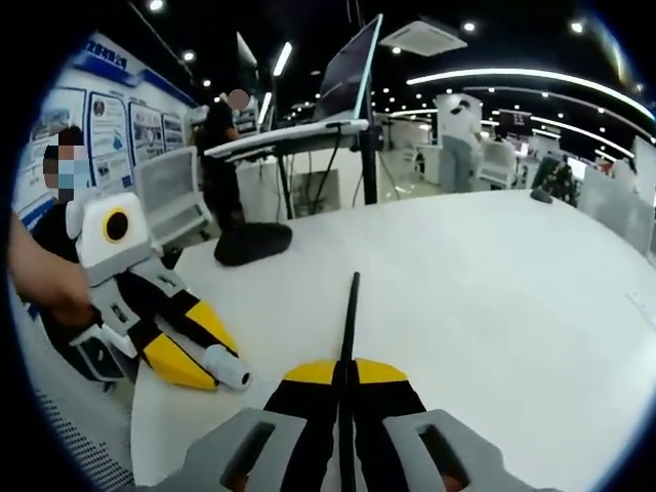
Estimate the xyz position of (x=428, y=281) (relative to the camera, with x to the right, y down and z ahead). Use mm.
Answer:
(86, 25, 187)

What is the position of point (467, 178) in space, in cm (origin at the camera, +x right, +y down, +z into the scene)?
(202.6, -116.0, 275.6)

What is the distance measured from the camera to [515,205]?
1.272 ft

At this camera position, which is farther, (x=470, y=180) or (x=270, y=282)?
(x=470, y=180)

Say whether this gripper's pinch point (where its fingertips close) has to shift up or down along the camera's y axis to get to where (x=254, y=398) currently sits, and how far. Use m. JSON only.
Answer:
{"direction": "down", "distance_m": 0.024}

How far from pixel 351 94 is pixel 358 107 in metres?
0.051

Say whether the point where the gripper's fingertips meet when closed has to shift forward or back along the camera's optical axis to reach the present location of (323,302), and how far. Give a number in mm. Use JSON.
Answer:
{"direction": "forward", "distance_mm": 49}

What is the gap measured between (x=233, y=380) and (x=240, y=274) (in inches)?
5.45

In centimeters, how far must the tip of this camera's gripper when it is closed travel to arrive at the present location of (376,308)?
5.2

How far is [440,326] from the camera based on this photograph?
141mm

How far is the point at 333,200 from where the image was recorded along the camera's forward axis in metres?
2.008

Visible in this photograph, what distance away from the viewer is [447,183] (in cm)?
308.9

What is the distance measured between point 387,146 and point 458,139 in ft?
8.978

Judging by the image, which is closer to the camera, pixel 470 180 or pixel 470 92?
pixel 470 180

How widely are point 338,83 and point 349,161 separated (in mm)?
1409

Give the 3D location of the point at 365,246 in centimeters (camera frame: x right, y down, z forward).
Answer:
(3.4, -0.9, 25.2)

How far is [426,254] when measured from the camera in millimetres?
227

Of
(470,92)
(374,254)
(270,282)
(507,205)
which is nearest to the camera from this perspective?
(270,282)

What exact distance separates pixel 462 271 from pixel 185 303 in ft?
0.821

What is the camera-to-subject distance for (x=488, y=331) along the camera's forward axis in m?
0.127

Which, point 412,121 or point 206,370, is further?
point 412,121

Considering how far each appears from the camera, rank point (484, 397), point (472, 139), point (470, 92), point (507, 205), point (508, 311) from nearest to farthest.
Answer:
point (484, 397)
point (508, 311)
point (507, 205)
point (472, 139)
point (470, 92)

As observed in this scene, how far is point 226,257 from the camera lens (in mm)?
231

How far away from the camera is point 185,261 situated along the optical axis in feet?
0.817

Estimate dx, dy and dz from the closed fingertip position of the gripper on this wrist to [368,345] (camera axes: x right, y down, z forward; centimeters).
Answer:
(1.7, -0.1, 0.9)

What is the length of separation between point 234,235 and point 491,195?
592 mm

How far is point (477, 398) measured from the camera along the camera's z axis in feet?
0.283
